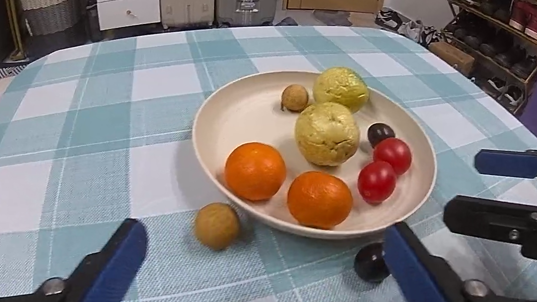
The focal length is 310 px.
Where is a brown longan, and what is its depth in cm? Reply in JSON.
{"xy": [217, 225], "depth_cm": 18.8}
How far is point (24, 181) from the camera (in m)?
0.220
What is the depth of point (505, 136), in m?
0.339
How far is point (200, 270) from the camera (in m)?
0.187
